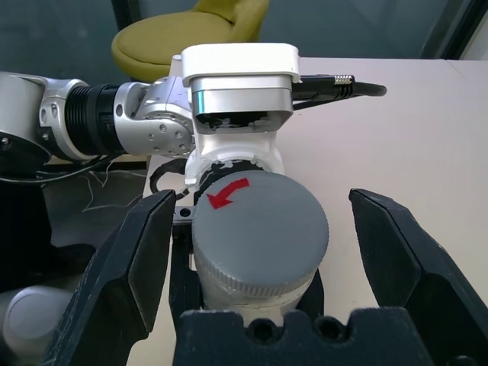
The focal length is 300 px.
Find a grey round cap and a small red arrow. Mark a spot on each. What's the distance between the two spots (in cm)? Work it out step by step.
Grey round cap: pixel (260, 228), depth ≈ 10.6 cm
Small red arrow: pixel (219, 200), depth ≈ 11.5 cm
Gap in the image plane ≈ 1.8 cm
Depth gap = 11.5 − 10.6 = 0.9 cm
Straight-line distance = √(gap in the image plane² + depth gap²) = √(1.8² + 0.9²) = 2.0 cm
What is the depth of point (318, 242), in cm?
10.4
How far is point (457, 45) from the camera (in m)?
1.35
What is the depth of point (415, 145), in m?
0.46
